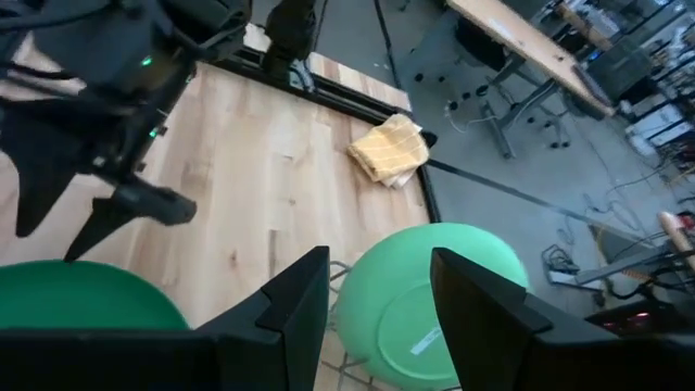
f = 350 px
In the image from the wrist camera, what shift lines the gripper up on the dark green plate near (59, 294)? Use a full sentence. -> To center the dark green plate on the tool axis, the gripper moves 30.2cm left and 15.8cm down.
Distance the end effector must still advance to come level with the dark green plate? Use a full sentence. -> The along-axis distance from the fingertips to the dark green plate works out to 19.4cm.
